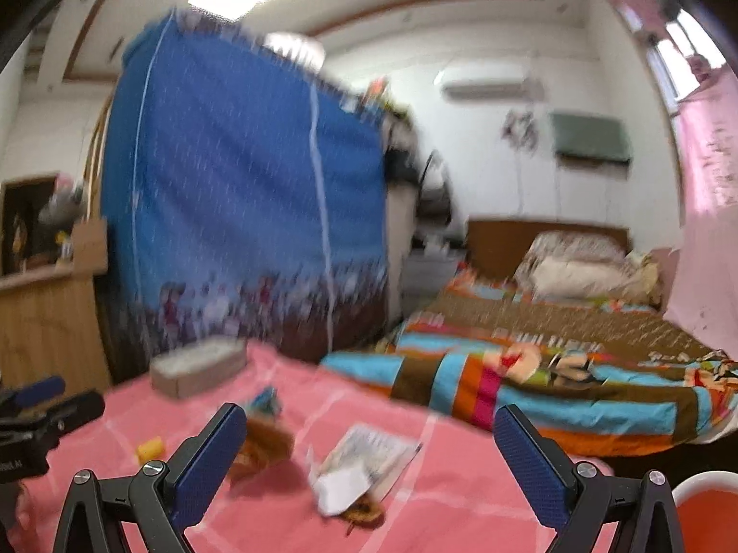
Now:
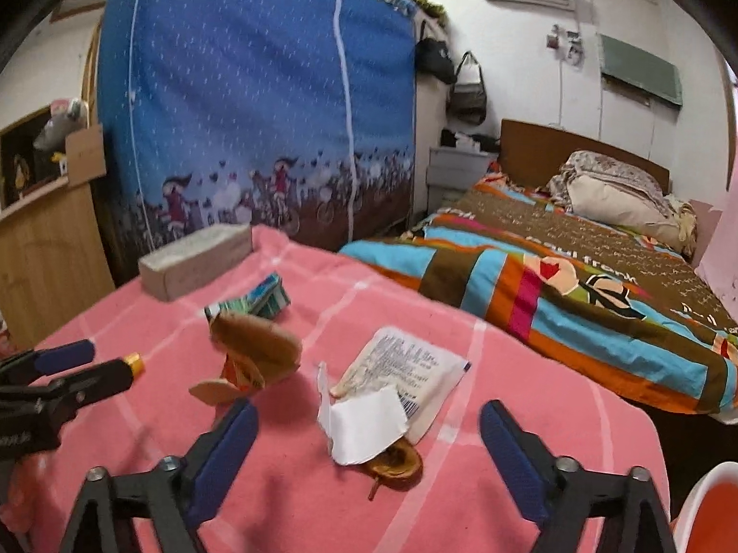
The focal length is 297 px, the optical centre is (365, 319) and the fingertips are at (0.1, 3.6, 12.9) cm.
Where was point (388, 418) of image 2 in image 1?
[356, 482]
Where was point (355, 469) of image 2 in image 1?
[335, 518]
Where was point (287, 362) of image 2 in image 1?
[284, 449]
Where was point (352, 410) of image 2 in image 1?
[332, 480]
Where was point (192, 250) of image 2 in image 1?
[196, 361]
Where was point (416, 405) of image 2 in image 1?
[379, 474]
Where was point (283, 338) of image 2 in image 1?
[281, 432]
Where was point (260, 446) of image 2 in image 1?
[264, 505]
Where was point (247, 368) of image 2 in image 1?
[254, 453]
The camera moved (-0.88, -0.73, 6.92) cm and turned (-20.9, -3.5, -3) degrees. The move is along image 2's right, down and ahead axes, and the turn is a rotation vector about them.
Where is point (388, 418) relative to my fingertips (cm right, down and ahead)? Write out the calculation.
In image 1: (356, 482)
Lens distortion: too large to triangulate
Depth ≈ 13.1 cm
Right of the camera = (x - centre x) * depth / focal length = (388 - 365) * 13.1 / 297 = 1.0 cm
Down from the camera = (y - centre y) * depth / focal length = (418 - 319) * 13.1 / 297 = 4.4 cm
Offset = (right, down, depth) - fingertips = (1.0, 4.4, 13.1) - (0.1, 3.6, 12.9) = (0.9, 0.8, 0.2) cm
Between the fingers? yes
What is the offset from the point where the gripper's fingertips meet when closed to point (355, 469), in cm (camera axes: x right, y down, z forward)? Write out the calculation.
In image 1: (335, 518)
Lens distortion: too large to triangulate
Depth ≈ 12.3 cm
Right of the camera ≈ -0.5 cm
Down from the camera ≈ 6.8 cm
Offset = (right, down, depth) - fingertips = (-0.5, 6.8, 12.3) - (0.1, 3.6, 12.9) = (-0.6, 3.2, -0.6) cm
Between the fingers? no
